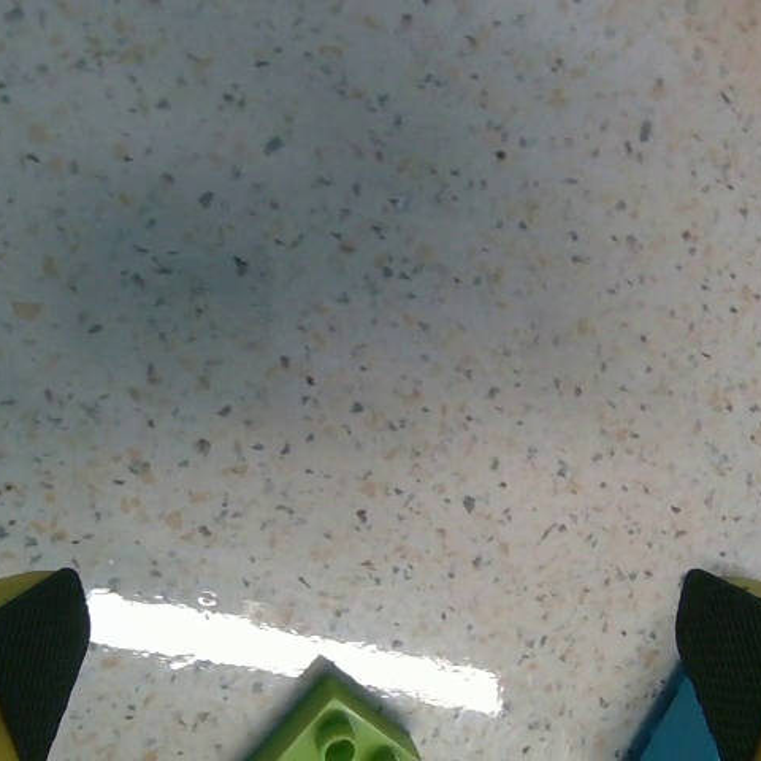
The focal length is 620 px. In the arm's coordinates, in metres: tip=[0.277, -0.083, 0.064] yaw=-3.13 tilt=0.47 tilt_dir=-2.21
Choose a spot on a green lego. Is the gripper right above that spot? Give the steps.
Green lego: pixel (333, 725)
Spot straight below the gripper: (315, 502)
Offset right in the picture ≈ 0.002 m
Offset up in the picture ≈ -0.052 m
Picture right, in the arm's axes = (cos(yaw), sin(yaw)) = (cos(-3.13), sin(-3.13)) = (-1.000, -0.012)
Picture up, in the arm's axes = (-sin(yaw), cos(yaw)) = (0.012, -1.000)
Move = offset right · picture right + offset up · picture up = 0.002 · (-1.000, -0.012) + (-0.052) · (0.012, -1.000) = (-0.003, 0.052) m
Goal = tip + move = (0.277, -0.083) + (-0.003, 0.052) = (0.274, -0.031) m
Length of the move = √((-0.003)² + 0.052²) = 0.052 m
Lined up (within 0.02 m)? 0.052 ≥ 0.02, so no
